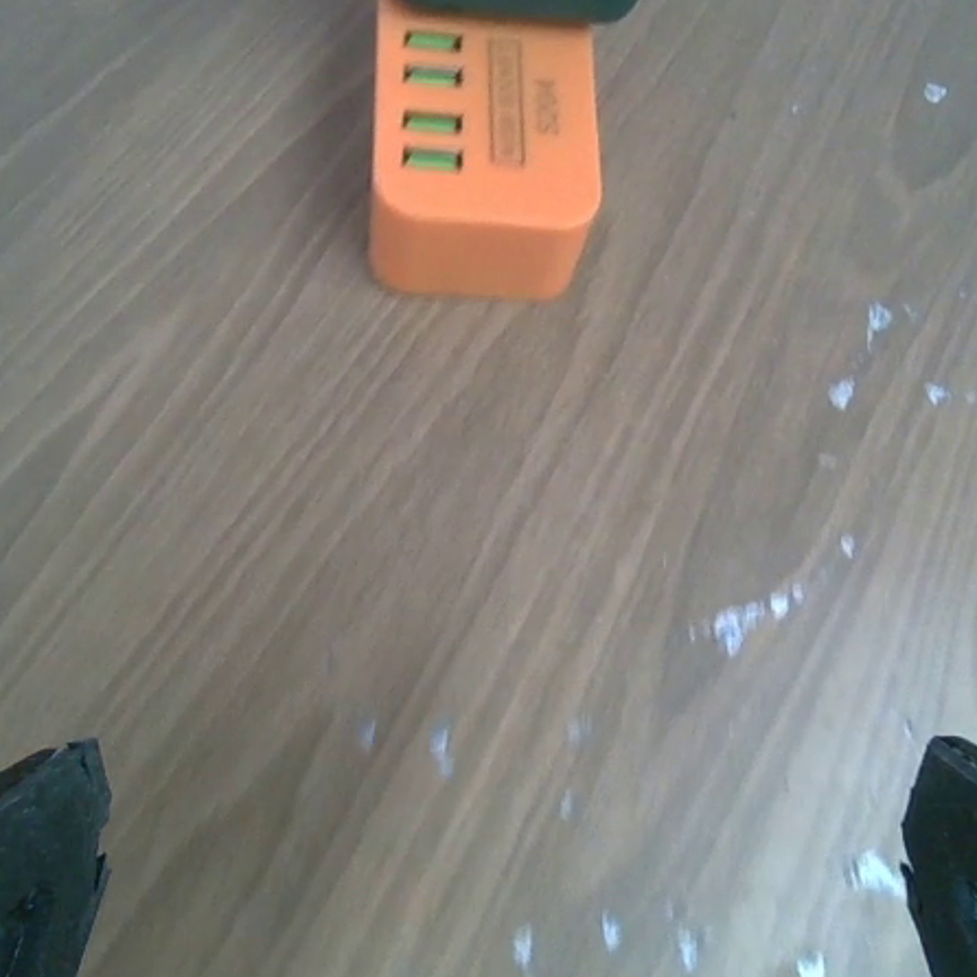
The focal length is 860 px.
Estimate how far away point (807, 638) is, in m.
0.192
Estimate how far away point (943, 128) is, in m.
0.242
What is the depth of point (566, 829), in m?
0.174
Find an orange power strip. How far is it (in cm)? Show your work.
Location: (487, 147)
Edges: (483, 295), (492, 20)
Size in the image = sqrt((492 - 483)^2 + (295 - 20)^2) = 275 px
Actual size ≈ 6.0 cm
Distance = focal length * actual size / size in the image = 860 * 6.0 / 275 = 18.8 cm
